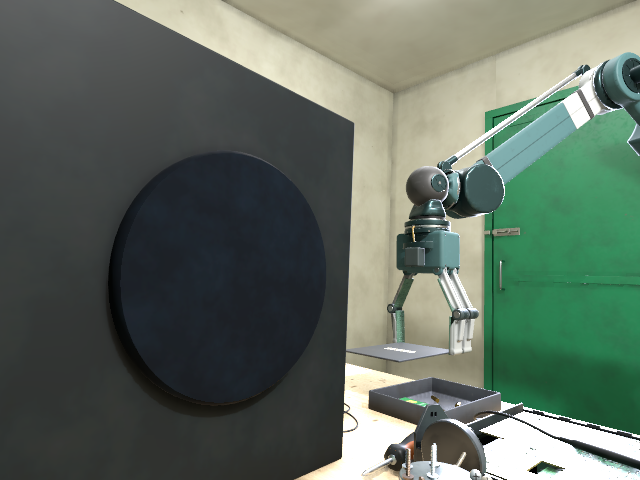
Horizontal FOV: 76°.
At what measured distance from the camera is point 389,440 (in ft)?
1.626

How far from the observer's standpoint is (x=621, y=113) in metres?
2.147

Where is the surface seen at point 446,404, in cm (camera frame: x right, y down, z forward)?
(19.9, 25.8, 64.8)

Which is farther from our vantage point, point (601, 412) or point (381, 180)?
point (381, 180)

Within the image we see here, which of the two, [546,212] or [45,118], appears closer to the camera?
[45,118]

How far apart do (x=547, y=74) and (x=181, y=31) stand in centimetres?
212.1

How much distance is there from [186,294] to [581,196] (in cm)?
249.0

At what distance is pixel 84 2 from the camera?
0.869ft

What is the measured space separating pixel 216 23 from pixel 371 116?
4.360ft

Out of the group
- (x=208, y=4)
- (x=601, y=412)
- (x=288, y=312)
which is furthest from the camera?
(x=208, y=4)

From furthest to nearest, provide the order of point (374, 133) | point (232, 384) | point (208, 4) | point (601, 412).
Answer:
point (374, 133)
point (208, 4)
point (601, 412)
point (232, 384)

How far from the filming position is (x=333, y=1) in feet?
7.535

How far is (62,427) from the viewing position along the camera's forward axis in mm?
247

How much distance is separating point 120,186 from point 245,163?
0.324 feet

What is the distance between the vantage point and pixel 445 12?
2.346 m

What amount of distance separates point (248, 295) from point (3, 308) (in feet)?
0.513

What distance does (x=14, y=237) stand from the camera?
0.233 meters

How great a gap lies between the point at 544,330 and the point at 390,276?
3.806 feet

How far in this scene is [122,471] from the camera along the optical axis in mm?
272

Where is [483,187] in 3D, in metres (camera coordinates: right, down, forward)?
(0.322, -0.103, 0.812)

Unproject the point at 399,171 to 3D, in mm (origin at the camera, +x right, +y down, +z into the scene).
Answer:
(625, -538, 3241)

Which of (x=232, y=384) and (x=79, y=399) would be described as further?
(x=232, y=384)

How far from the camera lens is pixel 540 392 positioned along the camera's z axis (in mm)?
2298
